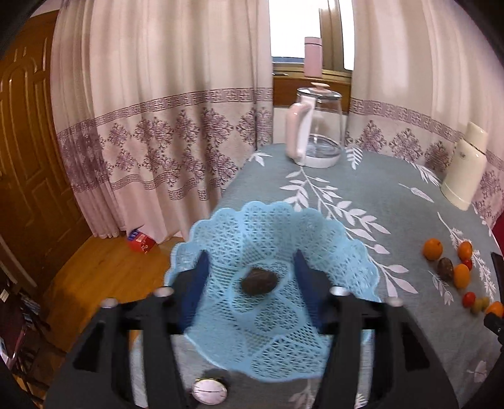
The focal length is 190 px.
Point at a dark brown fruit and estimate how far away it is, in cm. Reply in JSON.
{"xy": [259, 281], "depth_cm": 19.9}
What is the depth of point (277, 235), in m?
0.259
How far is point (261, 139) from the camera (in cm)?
67.5
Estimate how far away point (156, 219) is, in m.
1.074
